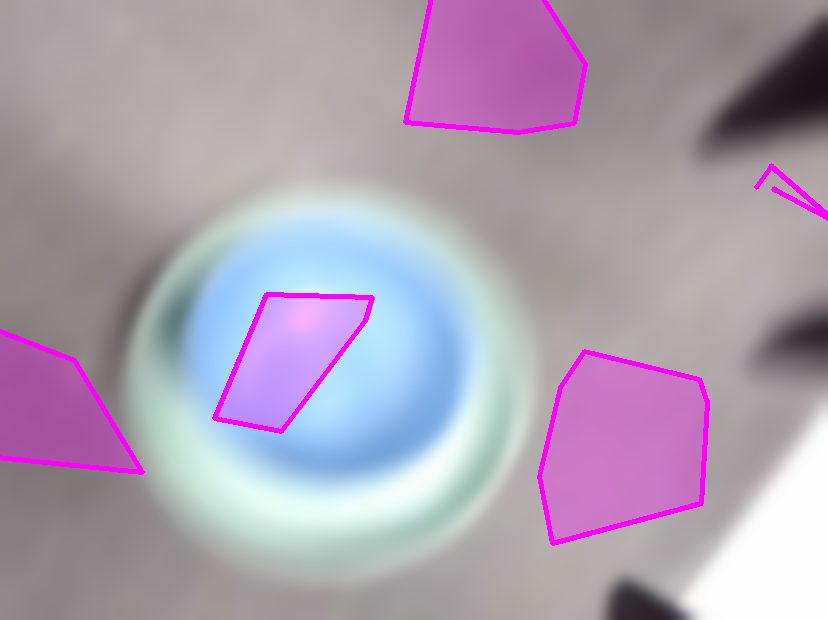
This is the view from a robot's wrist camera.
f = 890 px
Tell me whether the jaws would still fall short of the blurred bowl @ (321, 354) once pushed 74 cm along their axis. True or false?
False.
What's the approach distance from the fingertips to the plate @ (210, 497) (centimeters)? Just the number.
30.0
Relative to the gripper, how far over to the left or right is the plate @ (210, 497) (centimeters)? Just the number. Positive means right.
-3.8
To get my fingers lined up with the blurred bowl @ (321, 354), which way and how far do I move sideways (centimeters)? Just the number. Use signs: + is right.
2.0
